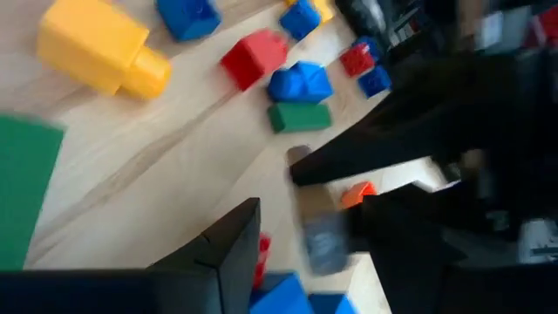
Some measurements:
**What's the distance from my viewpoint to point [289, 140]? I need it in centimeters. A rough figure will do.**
26 cm

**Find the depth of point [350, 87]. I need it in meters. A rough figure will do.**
0.37 m

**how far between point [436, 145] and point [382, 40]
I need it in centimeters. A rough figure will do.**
40 cm

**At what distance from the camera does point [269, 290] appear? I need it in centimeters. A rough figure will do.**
16 cm

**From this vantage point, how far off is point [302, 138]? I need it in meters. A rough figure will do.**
0.27 m

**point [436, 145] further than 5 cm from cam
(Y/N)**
Y

